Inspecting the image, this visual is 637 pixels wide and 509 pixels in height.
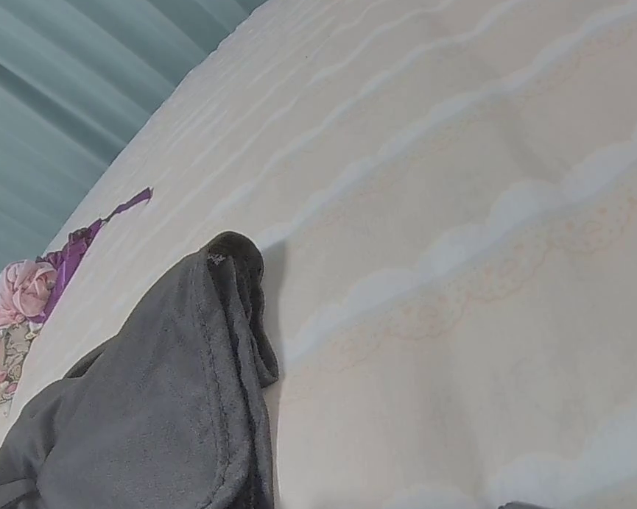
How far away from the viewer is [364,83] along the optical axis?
248mm

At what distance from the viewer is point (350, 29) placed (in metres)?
0.34

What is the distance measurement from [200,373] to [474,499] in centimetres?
11.4

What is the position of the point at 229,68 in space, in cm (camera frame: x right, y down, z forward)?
(-15.3, -33.3, 65.1)

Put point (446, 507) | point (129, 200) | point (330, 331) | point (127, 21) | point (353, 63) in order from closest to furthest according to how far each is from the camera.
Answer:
1. point (446, 507)
2. point (330, 331)
3. point (353, 63)
4. point (129, 200)
5. point (127, 21)

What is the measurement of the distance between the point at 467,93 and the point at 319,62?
0.650 ft

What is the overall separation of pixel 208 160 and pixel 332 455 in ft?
1.11

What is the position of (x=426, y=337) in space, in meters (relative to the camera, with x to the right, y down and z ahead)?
(0.033, 0.025, 0.113)

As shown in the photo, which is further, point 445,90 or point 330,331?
point 445,90

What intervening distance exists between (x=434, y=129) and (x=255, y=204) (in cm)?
12.1

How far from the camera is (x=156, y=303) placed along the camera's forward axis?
18.4 cm

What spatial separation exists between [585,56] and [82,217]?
1215 mm

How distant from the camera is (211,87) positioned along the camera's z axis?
65.8cm

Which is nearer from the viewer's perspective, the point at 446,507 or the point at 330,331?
the point at 446,507

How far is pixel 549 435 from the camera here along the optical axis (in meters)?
0.07

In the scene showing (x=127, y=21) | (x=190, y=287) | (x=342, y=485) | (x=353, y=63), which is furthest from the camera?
(x=127, y=21)

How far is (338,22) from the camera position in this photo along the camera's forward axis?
0.38m

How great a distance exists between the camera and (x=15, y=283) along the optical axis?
2.031 ft

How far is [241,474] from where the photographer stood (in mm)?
111

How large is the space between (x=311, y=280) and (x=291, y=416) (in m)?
0.06

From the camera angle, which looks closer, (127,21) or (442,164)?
(442,164)

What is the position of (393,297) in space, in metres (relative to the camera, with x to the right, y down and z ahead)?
(0.026, 0.015, 0.131)

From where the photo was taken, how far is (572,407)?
0.07 metres
